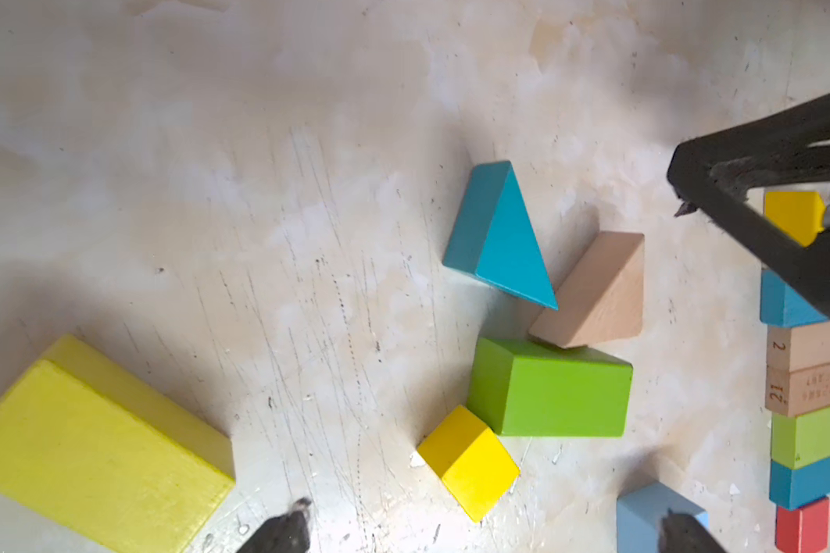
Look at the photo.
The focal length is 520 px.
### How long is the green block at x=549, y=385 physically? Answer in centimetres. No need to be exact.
7 centimetres

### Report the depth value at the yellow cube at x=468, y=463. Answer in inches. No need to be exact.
7 inches

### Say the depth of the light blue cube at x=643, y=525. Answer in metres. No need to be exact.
0.24 metres

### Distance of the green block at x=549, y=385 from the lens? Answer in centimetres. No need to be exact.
20 centimetres

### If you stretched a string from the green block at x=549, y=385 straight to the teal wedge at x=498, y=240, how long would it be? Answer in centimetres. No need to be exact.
6 centimetres

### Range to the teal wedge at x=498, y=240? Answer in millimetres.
185 millimetres

